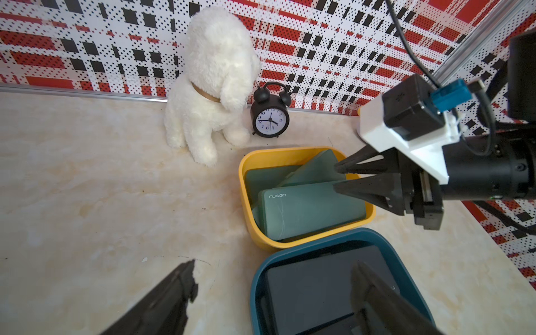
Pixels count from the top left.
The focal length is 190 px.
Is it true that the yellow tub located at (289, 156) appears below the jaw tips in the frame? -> No
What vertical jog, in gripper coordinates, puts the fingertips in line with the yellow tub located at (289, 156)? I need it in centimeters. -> Down 6.6 cm
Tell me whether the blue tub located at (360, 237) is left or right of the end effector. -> Right
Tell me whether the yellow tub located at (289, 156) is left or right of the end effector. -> Right
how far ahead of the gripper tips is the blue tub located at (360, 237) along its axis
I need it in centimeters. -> 16.4 cm
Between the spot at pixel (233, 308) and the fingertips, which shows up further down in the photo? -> The spot at pixel (233, 308)
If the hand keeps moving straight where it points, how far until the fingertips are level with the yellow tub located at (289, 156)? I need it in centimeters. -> 27.8 cm
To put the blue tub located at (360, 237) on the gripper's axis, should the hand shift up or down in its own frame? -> Down
